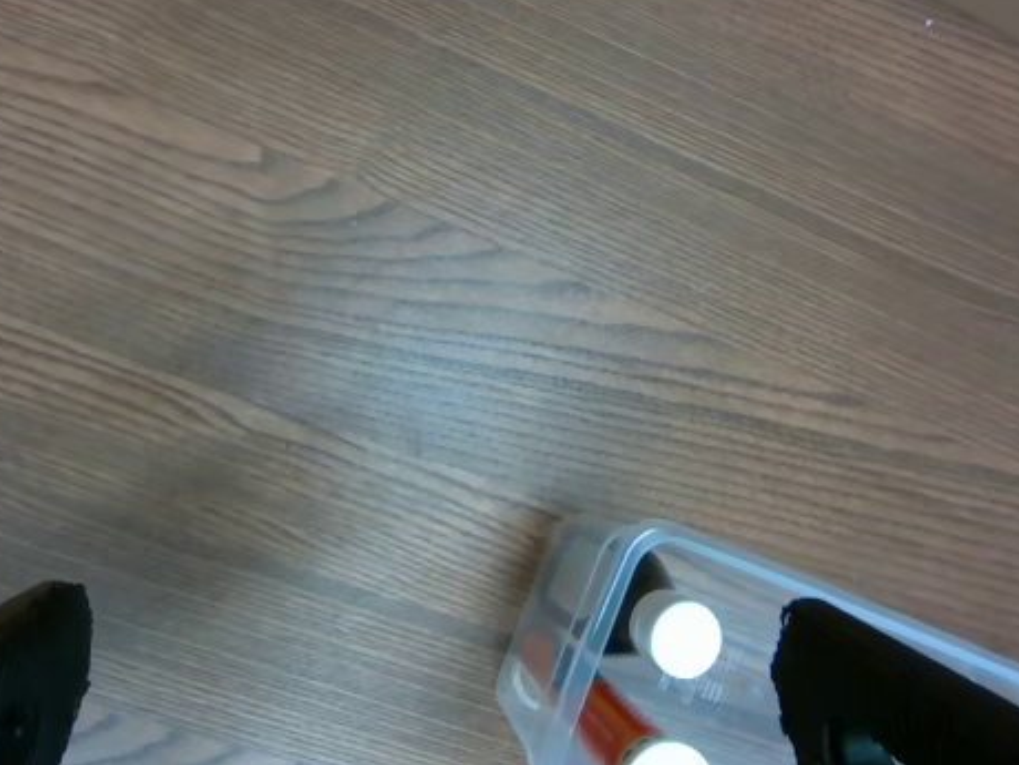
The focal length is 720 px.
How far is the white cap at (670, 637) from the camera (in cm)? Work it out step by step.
Physical span ≈ 2.8 cm
Edges: (652, 658), (701, 604)
Span in the image = √((701 − 652)² + (658 − 604)²) = 73 px
Depth = focal length × physical span / span in the image = 720 × 2.8 / 73 = 27.6 cm
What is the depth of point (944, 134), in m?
0.45
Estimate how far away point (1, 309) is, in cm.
33.6
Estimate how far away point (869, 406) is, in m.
0.43
